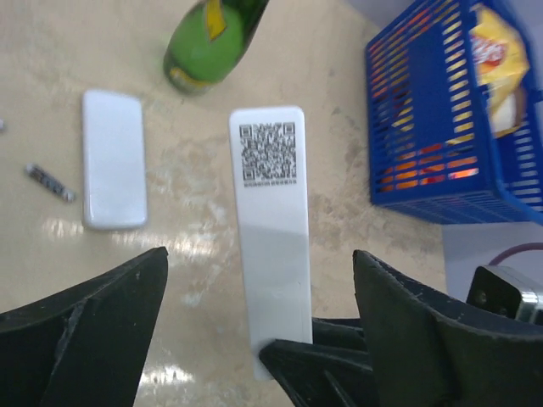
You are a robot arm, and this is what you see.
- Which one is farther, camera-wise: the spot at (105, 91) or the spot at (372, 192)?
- the spot at (372, 192)
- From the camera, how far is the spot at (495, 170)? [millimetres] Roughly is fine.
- 388 mm
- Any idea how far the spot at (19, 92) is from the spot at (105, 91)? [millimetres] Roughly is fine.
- 72 mm
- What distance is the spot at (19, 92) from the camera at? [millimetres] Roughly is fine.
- 287 mm
